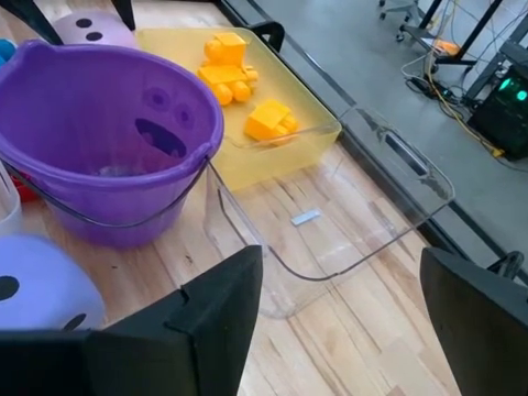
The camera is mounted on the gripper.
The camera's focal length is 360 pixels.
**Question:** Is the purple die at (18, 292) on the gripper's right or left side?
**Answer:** left

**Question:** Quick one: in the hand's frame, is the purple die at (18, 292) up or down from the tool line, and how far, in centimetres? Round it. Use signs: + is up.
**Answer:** -8

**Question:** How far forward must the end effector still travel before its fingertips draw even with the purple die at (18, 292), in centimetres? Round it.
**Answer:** 9

